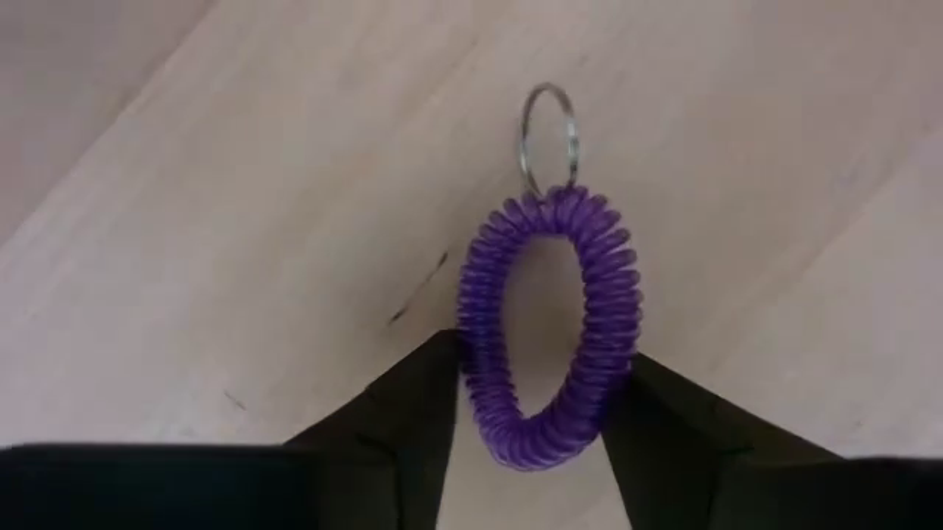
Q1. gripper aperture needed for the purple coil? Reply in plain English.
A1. It's about 3.2 centimeters across.

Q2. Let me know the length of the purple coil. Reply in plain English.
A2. About 4.7 centimeters, I think.

